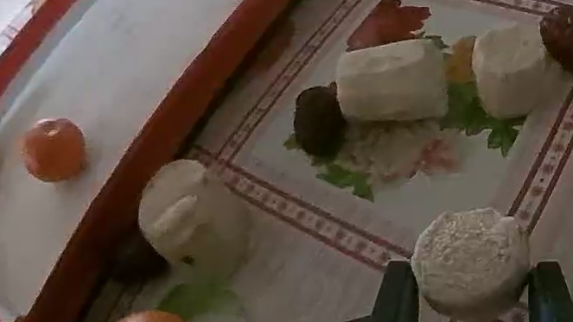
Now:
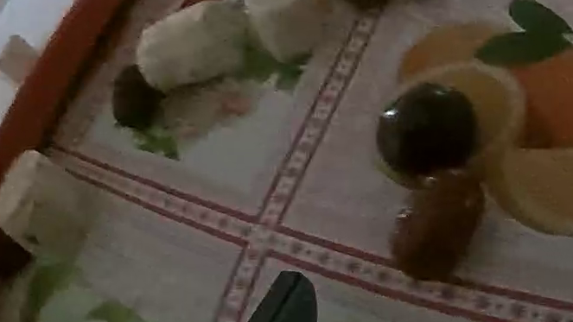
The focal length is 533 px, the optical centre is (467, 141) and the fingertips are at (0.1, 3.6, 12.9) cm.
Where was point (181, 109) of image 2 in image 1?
[373, 145]
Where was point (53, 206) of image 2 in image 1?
[215, 227]
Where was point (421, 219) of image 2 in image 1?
out of view
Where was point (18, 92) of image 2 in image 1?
[171, 89]
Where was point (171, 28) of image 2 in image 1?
[377, 61]
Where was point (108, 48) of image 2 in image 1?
[267, 54]
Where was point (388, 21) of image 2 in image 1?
out of view
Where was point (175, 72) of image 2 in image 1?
[377, 108]
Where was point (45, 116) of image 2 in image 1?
[194, 118]
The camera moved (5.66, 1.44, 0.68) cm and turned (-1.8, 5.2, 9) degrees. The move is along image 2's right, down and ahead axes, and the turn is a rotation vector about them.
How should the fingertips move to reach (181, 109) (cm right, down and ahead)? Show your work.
Same point in image 1: (373, 145)
Lens distortion: too large to triangulate
Depth by eye ≈ 18.0 cm
Right of the camera ≈ -10.8 cm
Down from the camera ≈ -1.2 cm
Offset = (right, down, depth) − fingertips = (-10.8, -1.2, 18.0) − (0.1, 3.6, 12.9) = (-10.9, -4.8, 5.1) cm
Would closing now pinch that exact spot? no
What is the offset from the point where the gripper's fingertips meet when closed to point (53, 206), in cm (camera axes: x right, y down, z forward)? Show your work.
Same point in image 1: (215, 227)
Lens distortion: too large to triangulate
Depth by eye ≈ 14.8 cm
Right of the camera ≈ -15.0 cm
Down from the camera ≈ 2.4 cm
Offset = (right, down, depth) − fingertips = (-15.0, 2.4, 14.8) − (0.1, 3.6, 12.9) = (-15.1, -1.2, 1.9) cm
Would closing now pinch that exact spot? no
